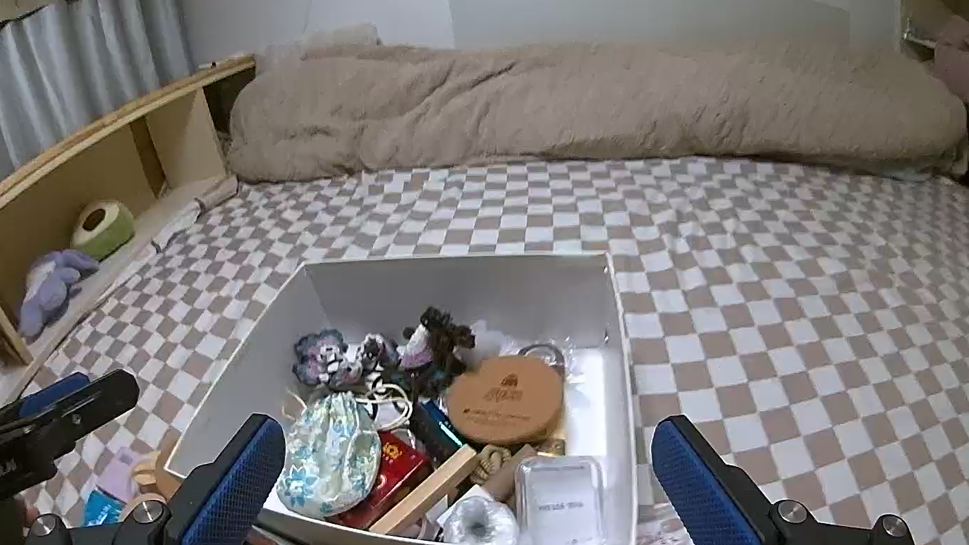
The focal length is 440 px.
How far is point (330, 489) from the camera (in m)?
0.264
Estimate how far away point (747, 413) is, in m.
0.331
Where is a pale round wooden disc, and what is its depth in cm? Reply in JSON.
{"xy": [507, 401], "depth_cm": 33.9}
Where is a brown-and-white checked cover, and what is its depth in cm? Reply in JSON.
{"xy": [832, 325], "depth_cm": 37.9}
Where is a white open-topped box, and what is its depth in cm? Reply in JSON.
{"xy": [527, 296], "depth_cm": 40.2}
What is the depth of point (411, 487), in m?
0.289
